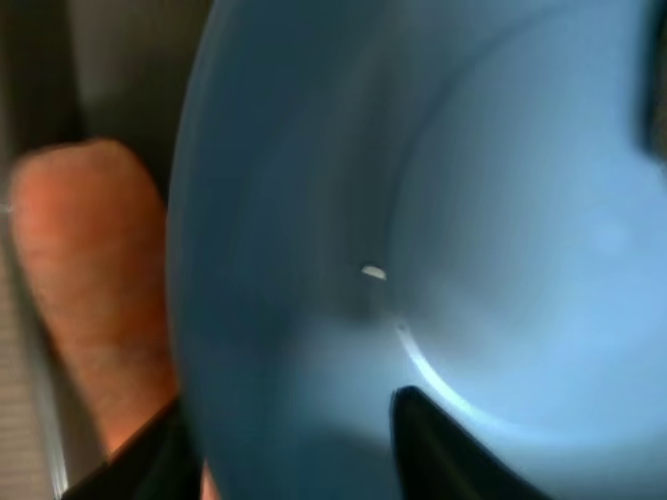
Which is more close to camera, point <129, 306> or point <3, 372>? point <129, 306>
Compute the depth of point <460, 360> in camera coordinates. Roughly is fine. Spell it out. five inches
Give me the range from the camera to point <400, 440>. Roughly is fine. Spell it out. four inches
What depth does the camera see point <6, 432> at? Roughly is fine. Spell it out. four inches
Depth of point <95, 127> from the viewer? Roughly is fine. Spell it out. four inches
